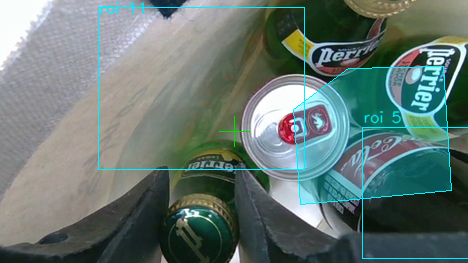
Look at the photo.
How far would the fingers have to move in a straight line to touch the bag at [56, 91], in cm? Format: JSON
{"value_cm": 9.2}

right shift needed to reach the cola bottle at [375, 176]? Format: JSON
{"value": true}

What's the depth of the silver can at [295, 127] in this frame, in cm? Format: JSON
{"value_cm": 16.6}

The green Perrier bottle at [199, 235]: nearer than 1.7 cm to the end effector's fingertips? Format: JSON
{"value": false}

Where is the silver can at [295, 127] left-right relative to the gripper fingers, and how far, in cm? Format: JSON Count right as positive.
{"right_cm": 4.4}

